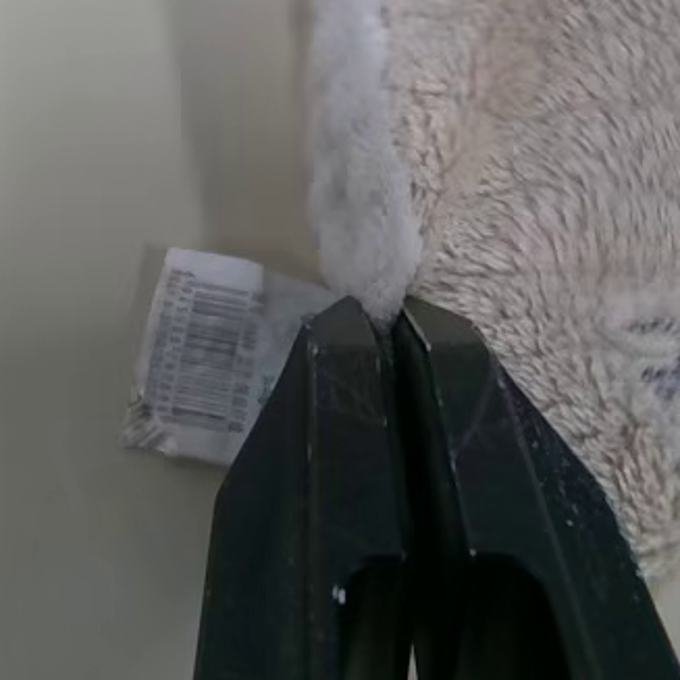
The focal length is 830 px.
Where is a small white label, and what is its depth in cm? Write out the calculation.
Position in the image: (202, 350)
Opposite edges: (202, 457), (252, 262)
Apparent span = sqrt((252 - 202)^2 + (457 - 262)^2) = 201 px
Real span: about 2.5 cm
Distance = focal length * real span / apparent span = 830 * 2.5 / 201 = 10.3 cm
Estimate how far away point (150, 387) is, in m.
0.099
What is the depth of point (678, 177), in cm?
11.2
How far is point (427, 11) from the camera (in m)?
0.109
